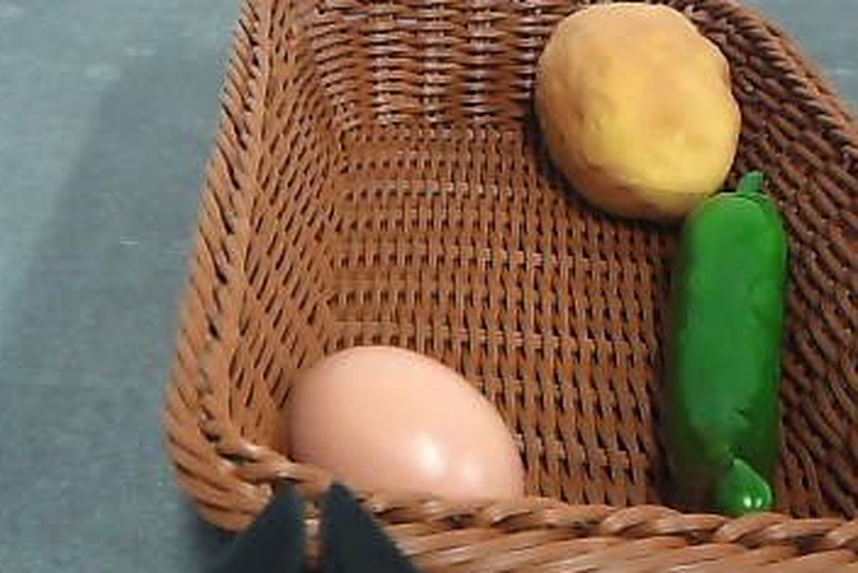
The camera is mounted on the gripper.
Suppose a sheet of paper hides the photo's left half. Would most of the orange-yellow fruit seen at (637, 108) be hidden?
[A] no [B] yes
[A]

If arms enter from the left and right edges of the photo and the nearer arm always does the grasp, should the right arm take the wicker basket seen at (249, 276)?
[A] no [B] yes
[A]

